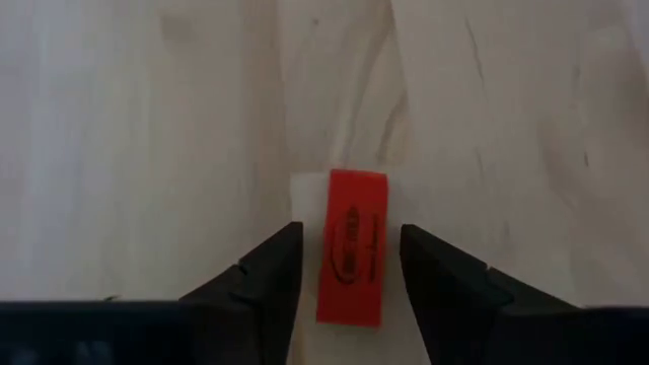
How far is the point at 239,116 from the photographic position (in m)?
0.128

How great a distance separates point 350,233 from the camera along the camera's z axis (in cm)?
10.9

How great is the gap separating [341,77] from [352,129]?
2.3 centimetres

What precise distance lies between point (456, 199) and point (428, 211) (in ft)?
0.039

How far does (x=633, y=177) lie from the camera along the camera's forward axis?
128 millimetres

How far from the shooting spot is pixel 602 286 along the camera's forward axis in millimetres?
119

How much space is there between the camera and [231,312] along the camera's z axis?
4.5cm

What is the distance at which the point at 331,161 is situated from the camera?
0.407ft

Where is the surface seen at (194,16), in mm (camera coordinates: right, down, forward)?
(-56, -71, 136)

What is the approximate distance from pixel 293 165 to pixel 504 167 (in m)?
0.081

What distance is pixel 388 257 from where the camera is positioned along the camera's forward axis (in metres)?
0.118

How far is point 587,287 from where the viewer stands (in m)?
0.119

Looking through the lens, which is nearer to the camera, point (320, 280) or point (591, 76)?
point (320, 280)

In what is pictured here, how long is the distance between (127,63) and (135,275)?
0.276 feet

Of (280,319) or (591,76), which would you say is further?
(591,76)

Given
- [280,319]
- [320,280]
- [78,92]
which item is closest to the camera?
[280,319]

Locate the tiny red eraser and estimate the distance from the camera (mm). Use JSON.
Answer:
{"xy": [353, 246], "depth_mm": 108}

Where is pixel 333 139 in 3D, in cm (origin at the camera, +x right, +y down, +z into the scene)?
(0.2, -1.8, 12.6)
